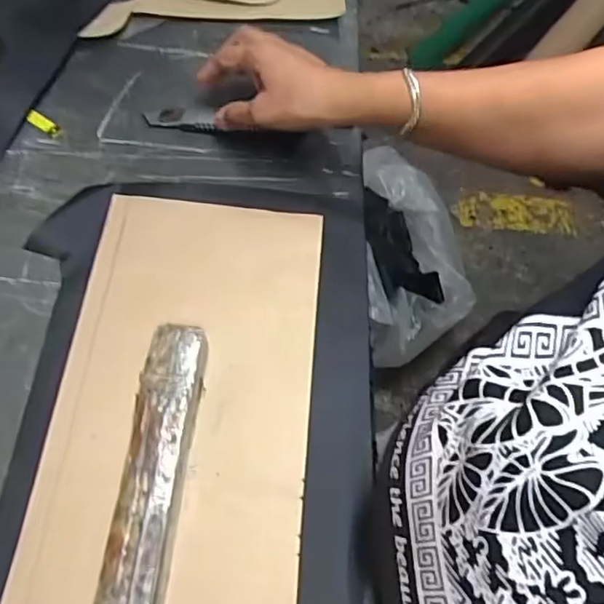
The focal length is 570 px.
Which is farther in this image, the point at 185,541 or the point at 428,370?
the point at 428,370

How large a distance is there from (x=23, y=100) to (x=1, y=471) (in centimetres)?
36.5

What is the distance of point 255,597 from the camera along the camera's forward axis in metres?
0.393

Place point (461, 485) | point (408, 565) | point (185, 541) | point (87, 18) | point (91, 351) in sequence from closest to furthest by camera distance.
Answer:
point (461, 485), point (408, 565), point (185, 541), point (91, 351), point (87, 18)

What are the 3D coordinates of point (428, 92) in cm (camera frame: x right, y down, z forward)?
(9.5, -15.7, 42.9)

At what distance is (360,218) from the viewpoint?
546 mm

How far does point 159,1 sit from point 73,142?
0.221m

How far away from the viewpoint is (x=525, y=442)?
9.12 inches

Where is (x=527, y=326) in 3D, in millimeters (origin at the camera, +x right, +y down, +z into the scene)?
(108, 12, 273)

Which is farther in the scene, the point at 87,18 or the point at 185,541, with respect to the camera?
the point at 87,18

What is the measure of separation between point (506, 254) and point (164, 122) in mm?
1296

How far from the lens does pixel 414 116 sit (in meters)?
0.445

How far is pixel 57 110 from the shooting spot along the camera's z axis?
1.908ft

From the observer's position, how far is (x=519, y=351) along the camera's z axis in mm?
271

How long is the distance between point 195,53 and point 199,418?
0.416 metres

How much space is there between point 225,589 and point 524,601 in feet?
0.788

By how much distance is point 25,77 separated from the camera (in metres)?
0.578

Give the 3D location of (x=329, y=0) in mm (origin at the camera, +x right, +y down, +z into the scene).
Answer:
(32, -355, 671)

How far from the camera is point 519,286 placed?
5.269 feet

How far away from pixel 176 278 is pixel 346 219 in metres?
0.168

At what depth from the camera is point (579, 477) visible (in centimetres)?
21.1

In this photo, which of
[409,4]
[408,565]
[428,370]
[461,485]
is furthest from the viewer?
[409,4]

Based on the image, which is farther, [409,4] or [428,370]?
[409,4]
